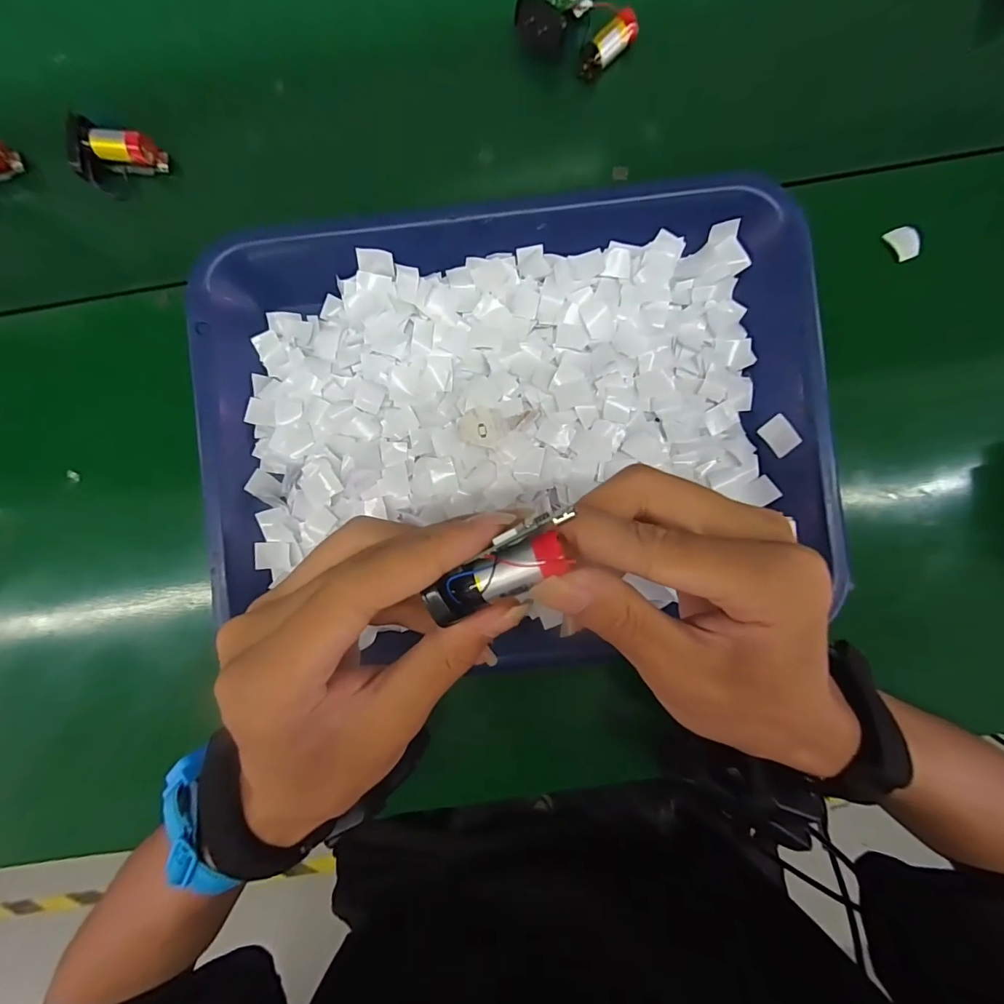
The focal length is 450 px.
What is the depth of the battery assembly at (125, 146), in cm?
27.0
